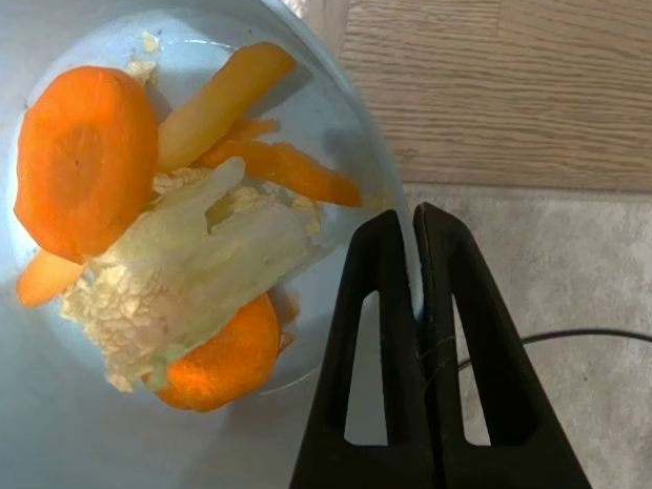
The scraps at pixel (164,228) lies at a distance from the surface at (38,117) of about 4 cm.
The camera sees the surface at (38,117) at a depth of 15 cm.
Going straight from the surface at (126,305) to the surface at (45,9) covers 6 cm.
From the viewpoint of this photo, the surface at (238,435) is 15 cm away.
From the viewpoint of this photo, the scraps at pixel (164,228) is 14 cm away.
